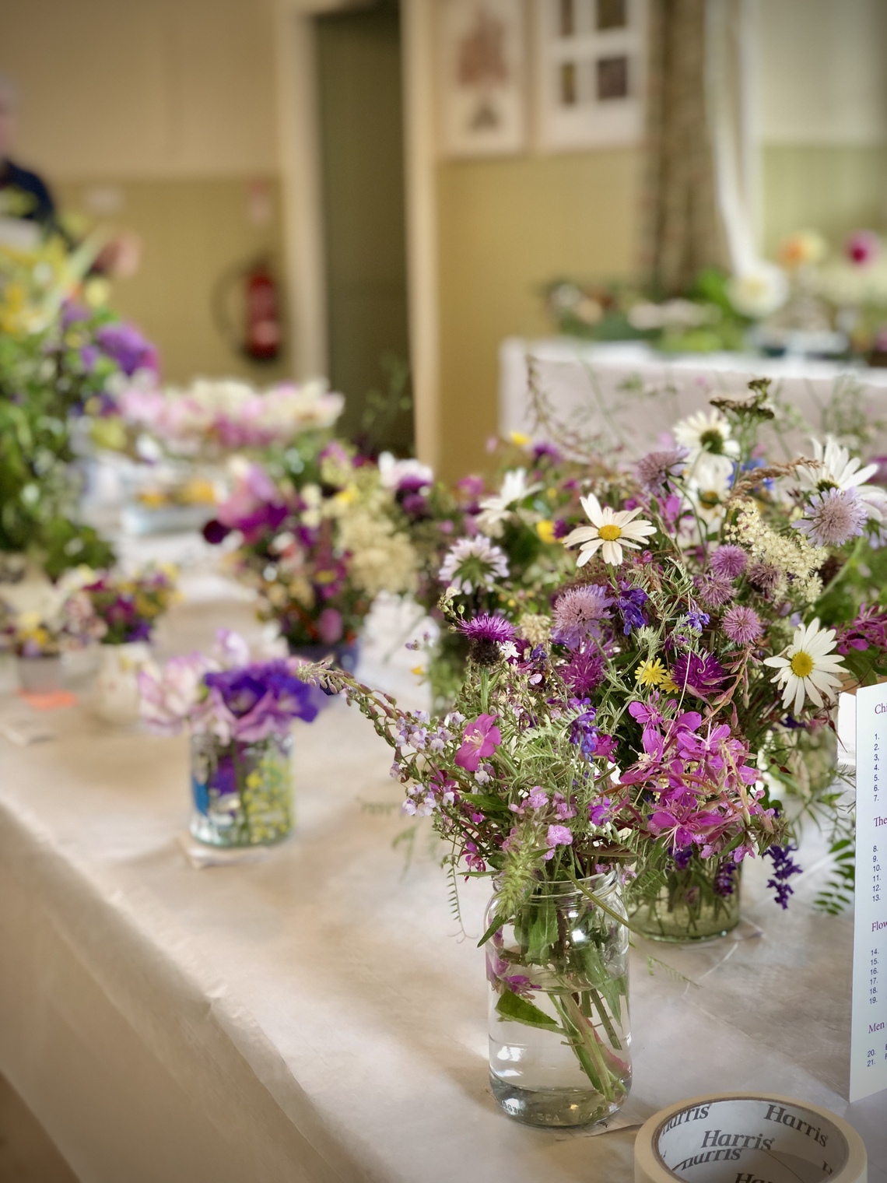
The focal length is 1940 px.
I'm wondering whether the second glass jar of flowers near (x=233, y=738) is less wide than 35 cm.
yep
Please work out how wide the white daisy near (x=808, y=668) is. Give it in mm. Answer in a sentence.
To fit around the white daisy near (x=808, y=668), the fingers should spread 63 mm.
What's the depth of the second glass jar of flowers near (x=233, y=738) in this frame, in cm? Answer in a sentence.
Along the camera's viewing axis, the second glass jar of flowers near (x=233, y=738) is 149.4 cm out.
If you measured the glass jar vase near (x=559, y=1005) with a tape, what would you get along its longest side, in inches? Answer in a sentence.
The estimated length of the glass jar vase near (x=559, y=1005) is 6.0 in.
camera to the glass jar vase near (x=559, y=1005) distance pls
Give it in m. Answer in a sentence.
The glass jar vase near (x=559, y=1005) appears at a camera distance of 1.213 m.
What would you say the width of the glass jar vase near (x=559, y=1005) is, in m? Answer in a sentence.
From the image, the width of the glass jar vase near (x=559, y=1005) is estimated at 0.085 m.
